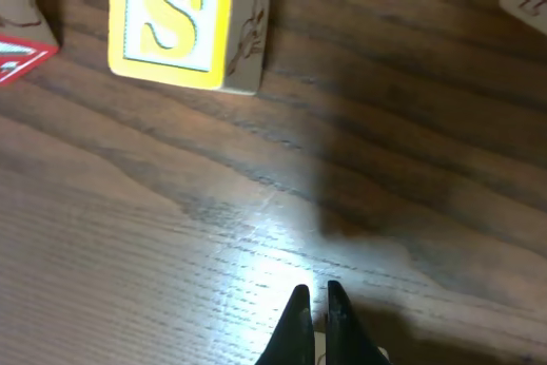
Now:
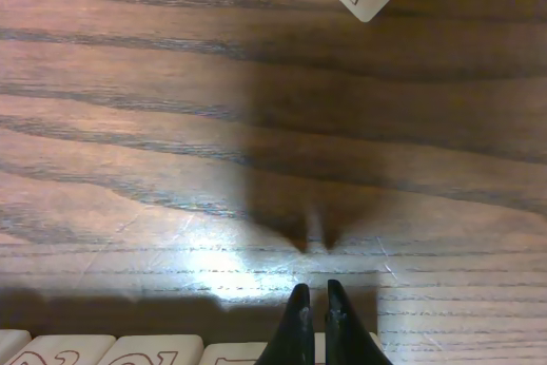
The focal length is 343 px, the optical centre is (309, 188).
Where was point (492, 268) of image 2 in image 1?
out of view
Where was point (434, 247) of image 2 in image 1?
out of view
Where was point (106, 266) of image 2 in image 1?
[502, 326]
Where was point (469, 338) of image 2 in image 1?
out of view
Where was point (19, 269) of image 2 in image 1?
[414, 306]
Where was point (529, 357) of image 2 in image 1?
out of view
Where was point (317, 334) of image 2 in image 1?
on the gripper
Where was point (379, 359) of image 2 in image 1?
on the gripper
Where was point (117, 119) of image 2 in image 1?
out of view
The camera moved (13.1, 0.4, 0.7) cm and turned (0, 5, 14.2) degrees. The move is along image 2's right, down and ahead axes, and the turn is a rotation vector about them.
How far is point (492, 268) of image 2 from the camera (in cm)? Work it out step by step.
Same point in image 1: out of view, so can't triangulate
Depth ≈ 11.1 cm
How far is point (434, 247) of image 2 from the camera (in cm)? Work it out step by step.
Same point in image 1: out of view, so can't triangulate
Depth ≈ 11.0 cm
